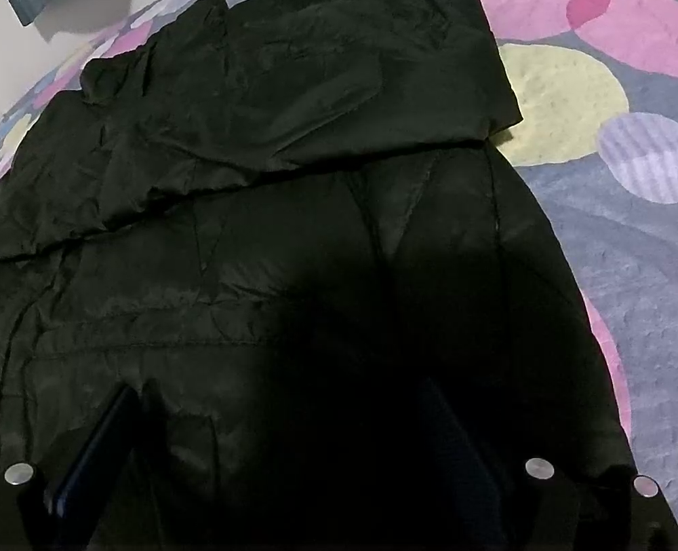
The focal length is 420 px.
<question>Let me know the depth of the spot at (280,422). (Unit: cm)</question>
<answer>10.3 cm.</answer>
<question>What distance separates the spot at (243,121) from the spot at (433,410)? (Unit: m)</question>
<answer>roughly 0.142 m</answer>
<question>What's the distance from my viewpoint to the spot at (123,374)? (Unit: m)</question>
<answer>Maybe 0.125 m.</answer>
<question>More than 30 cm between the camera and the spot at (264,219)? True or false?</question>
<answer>false</answer>
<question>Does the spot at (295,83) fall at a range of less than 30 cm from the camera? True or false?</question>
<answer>true</answer>
